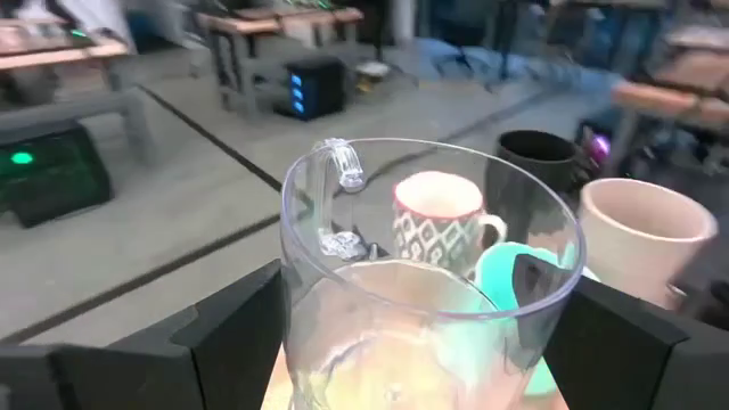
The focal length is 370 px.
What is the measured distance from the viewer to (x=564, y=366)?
8.3 cm

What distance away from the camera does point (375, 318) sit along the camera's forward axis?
6.9cm

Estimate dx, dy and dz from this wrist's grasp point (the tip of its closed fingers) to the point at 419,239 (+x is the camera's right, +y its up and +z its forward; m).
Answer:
(0.008, 0.008, 0.018)

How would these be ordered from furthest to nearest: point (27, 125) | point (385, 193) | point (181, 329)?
1. point (27, 125)
2. point (385, 193)
3. point (181, 329)

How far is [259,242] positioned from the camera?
200.4 centimetres

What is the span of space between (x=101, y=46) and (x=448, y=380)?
296.3 cm

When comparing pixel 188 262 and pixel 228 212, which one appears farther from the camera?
pixel 228 212

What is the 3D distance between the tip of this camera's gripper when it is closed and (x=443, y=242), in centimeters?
2.3

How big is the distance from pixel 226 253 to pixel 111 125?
1532mm

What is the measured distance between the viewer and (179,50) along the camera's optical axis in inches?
191.07

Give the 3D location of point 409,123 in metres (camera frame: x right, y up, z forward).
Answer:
(0.376, 0.769, 3.345)

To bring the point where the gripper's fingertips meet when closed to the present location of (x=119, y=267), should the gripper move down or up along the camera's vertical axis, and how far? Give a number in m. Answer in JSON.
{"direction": "down", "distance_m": 0.281}

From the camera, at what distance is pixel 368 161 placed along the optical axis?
118mm

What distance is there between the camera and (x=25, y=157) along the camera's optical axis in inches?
79.72

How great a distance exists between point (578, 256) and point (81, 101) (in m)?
2.938

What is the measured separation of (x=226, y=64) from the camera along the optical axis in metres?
3.439

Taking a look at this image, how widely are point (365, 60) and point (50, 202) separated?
3340 millimetres

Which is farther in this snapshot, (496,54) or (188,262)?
(496,54)

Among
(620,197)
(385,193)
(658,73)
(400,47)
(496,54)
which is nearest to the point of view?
(385,193)

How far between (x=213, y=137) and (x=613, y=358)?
3450 mm

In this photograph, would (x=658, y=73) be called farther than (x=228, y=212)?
No

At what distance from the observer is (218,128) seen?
3.314 m

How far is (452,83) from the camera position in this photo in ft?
14.036

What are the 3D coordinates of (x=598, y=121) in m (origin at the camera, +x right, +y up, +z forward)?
(1.444, 0.546, 2.290)

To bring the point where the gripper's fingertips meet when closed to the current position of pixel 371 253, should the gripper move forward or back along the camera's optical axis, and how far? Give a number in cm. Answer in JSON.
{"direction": "forward", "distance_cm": 2.2}

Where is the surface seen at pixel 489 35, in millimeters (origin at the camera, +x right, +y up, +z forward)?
(1406, 2002, 4251)

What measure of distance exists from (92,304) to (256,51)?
2424 mm
